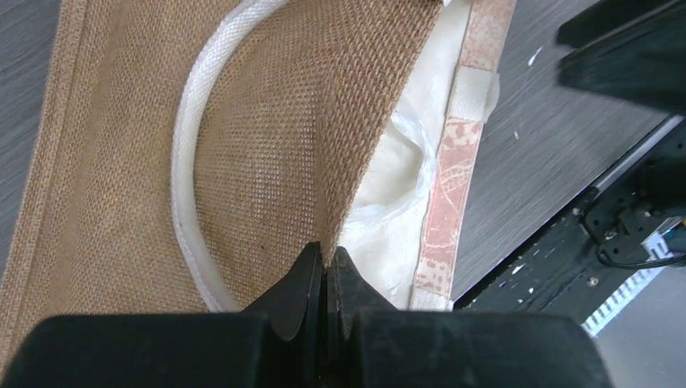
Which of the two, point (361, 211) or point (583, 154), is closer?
point (361, 211)

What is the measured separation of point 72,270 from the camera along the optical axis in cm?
25.7

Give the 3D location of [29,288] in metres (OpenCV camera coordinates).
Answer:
(-0.218, 0.066, 0.258)

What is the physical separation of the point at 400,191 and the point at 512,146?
18.6cm

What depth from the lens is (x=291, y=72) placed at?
18.1 cm

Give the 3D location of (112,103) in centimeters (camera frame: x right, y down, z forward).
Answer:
(-15.9, -6.2, 26.2)

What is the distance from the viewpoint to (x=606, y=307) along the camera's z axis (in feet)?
1.44

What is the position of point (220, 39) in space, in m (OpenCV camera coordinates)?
(-0.074, -0.093, 0.232)

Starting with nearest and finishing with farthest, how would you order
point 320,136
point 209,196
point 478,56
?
point 320,136, point 209,196, point 478,56

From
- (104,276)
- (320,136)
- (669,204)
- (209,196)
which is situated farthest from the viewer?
(669,204)

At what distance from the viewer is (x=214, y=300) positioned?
209mm

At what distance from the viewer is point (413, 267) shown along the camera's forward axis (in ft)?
1.03

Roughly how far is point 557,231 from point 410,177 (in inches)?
8.99

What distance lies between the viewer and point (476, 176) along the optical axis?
1.354 feet

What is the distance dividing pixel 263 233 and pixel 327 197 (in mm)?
55

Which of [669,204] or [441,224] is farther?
[669,204]

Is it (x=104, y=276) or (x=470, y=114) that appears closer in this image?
(x=104, y=276)

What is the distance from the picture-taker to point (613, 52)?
7.28 inches

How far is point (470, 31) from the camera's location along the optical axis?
29.3 cm

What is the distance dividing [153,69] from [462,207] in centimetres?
25.0

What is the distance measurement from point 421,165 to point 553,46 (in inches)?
10.15

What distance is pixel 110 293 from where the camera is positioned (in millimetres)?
252

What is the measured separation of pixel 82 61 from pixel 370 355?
309 mm
